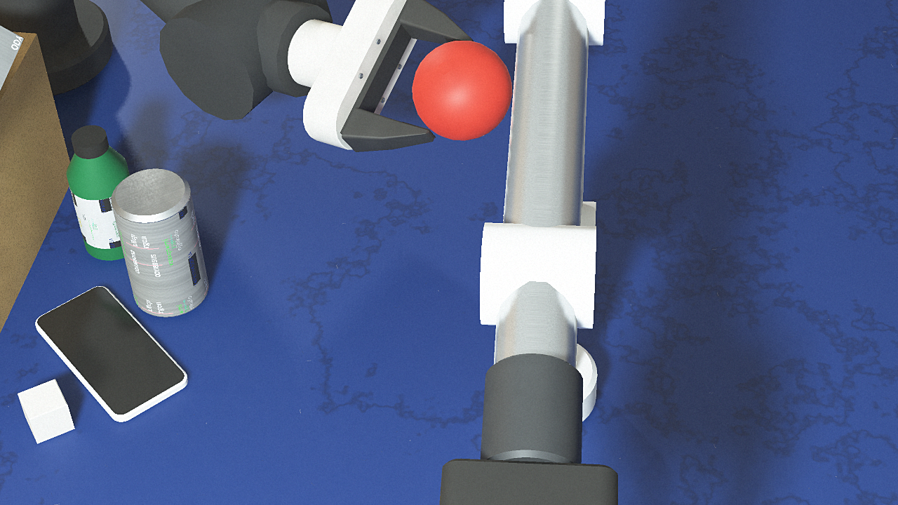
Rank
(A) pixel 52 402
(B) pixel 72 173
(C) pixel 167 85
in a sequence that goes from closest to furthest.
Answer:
(A) pixel 52 402 < (B) pixel 72 173 < (C) pixel 167 85

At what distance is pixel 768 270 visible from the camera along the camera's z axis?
1437 mm

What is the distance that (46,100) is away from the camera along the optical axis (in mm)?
1471

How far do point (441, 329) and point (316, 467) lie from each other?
0.177 m

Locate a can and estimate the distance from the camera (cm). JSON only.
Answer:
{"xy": [161, 242], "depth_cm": 135.1}

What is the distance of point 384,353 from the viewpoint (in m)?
1.381

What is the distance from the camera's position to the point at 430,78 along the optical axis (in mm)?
1317

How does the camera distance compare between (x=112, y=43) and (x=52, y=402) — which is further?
(x=112, y=43)

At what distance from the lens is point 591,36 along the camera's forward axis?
110.5 centimetres

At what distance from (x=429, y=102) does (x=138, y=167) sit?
1.231ft

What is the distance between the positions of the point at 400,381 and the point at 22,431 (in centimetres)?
31.3

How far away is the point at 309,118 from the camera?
4.517 ft

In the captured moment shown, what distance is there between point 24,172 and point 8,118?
0.063 metres

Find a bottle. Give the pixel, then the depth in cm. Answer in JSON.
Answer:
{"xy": [96, 190], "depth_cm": 141.1}

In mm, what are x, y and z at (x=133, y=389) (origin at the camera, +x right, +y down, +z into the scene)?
(-262, 114, 1350)

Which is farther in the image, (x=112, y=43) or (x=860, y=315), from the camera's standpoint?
(x=112, y=43)

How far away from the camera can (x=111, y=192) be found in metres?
1.418

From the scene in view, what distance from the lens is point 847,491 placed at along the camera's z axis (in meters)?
1.264

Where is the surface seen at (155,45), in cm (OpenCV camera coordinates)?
(-30.7, -21.6, 169.7)
